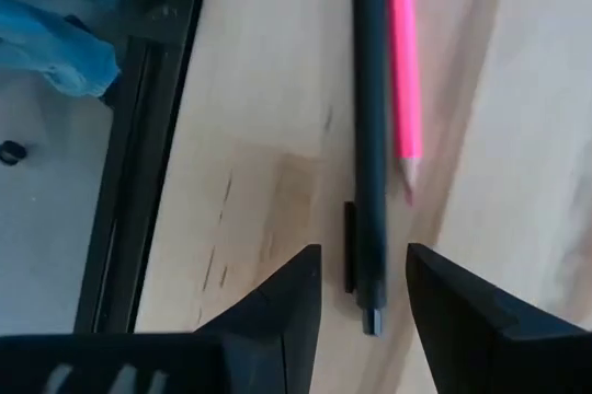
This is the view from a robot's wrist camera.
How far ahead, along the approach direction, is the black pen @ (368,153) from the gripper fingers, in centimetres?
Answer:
Around 1.5 cm
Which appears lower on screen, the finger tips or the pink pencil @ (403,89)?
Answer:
The finger tips
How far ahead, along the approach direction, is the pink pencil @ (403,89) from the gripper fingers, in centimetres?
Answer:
Around 2.1 cm
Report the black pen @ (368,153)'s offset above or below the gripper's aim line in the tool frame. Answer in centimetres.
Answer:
Up by 2.9 cm
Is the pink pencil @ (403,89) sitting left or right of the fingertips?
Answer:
Right
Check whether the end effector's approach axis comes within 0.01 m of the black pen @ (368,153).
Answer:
No
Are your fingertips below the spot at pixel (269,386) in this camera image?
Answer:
No
